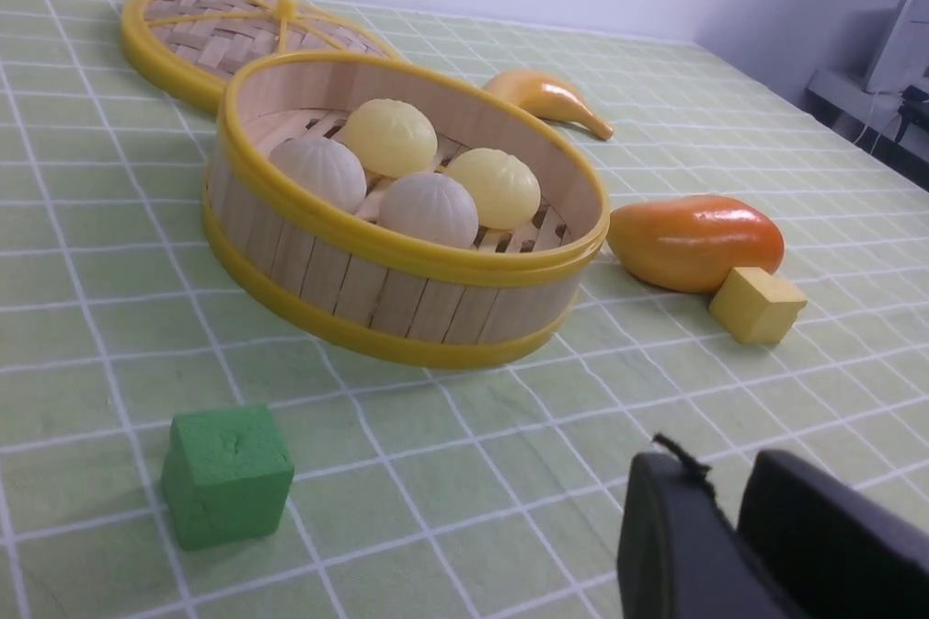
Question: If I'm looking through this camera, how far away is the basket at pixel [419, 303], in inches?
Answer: 14.9 in from the camera.

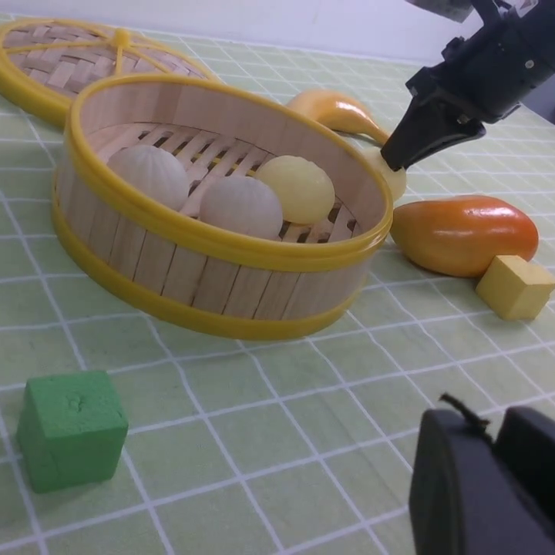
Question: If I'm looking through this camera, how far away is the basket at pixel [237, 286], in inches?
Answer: 14.9 in from the camera.

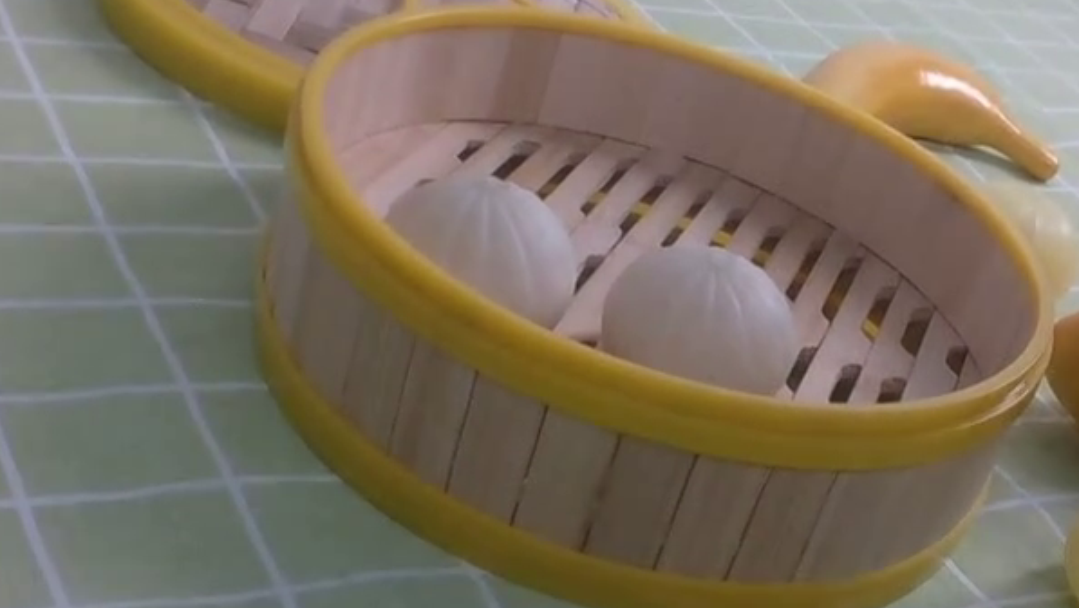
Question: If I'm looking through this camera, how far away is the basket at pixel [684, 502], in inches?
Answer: 14.9 in from the camera.

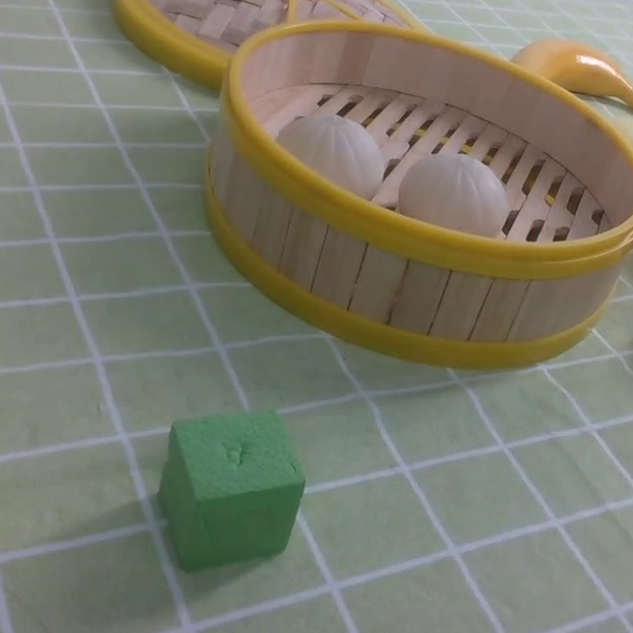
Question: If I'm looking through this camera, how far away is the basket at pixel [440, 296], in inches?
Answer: 14.9 in from the camera.

